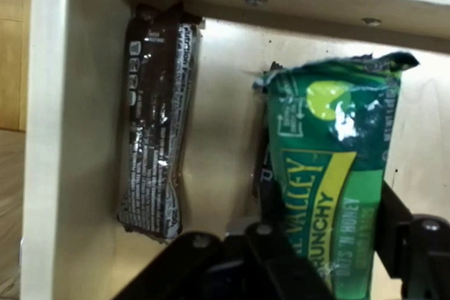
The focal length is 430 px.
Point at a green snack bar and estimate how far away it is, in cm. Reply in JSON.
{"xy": [329, 132], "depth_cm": 13.7}
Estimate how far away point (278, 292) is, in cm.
9.2
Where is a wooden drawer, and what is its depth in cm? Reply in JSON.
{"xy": [43, 190], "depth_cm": 17.0}
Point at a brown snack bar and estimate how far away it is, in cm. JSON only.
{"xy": [153, 126], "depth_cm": 22.7}
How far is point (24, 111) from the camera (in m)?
0.963
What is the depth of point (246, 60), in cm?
24.4
